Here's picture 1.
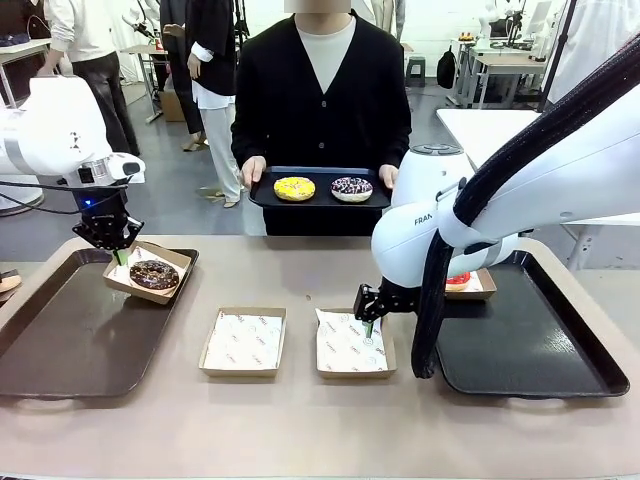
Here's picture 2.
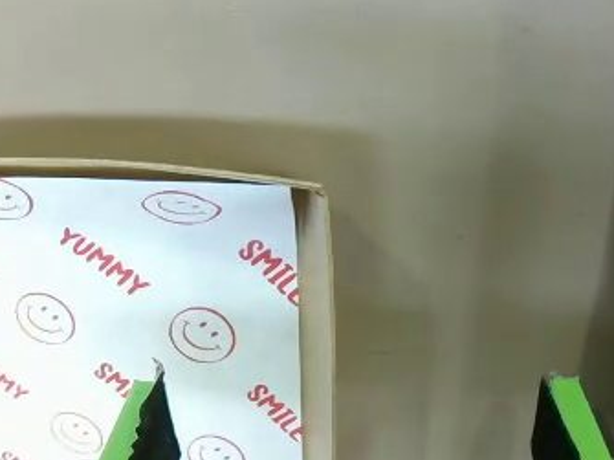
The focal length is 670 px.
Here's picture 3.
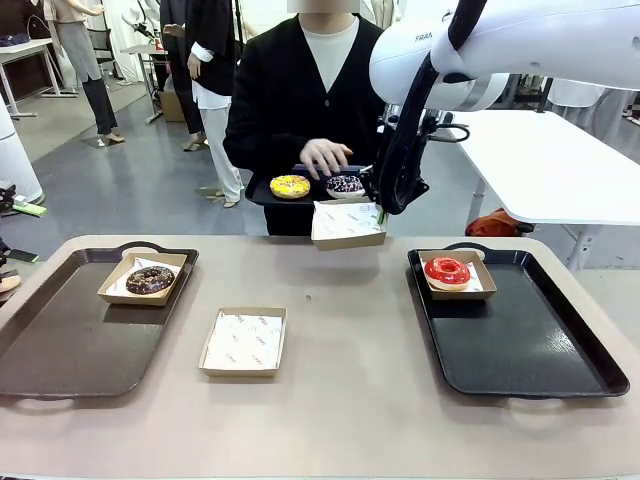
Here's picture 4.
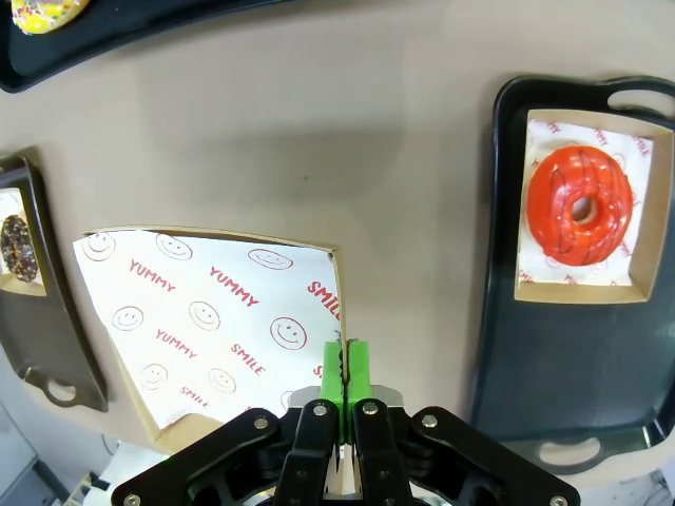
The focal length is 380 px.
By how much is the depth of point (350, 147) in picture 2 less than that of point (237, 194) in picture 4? 17.5 cm
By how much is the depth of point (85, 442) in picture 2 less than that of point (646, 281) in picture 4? 5.6 cm
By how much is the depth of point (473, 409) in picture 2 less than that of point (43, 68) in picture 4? 13.0 cm
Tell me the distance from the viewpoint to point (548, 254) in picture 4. 25.5 cm
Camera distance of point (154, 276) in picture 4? 15.4 cm
